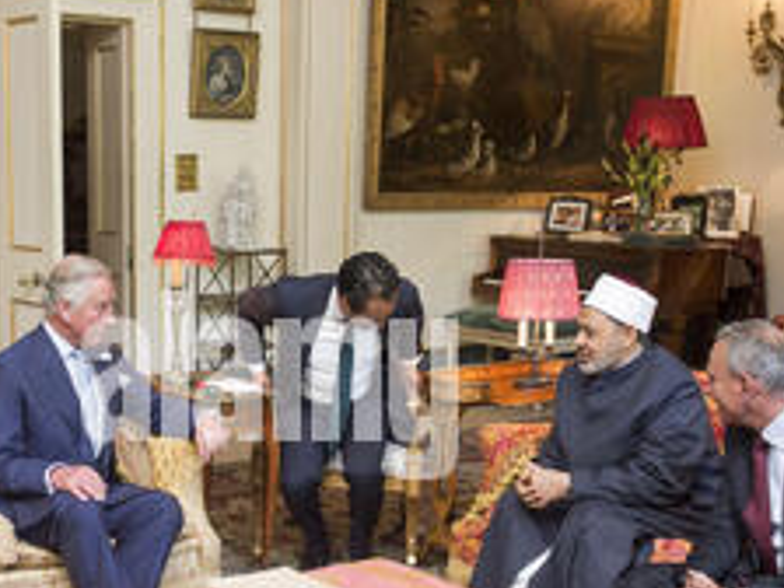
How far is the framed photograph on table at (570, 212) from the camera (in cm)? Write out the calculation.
Edge pixels: (544, 214), (591, 214)
True size ≈ 34.7 cm
Size in pixels = 591 - 544 = 47 px
Focal length ≈ 1280 px
Depth = focal length * true size / size in pixels = 1280 * 34.7 / 47 = 945.0 cm
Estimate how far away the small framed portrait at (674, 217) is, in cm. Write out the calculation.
Edge pixels: (645, 227), (697, 227)
True size ≈ 36.5 cm
Size in pixels = 697 - 645 = 52 px
Depth = focal length * true size / size in pixels = 1280 * 36.5 / 52 = 898.5 cm
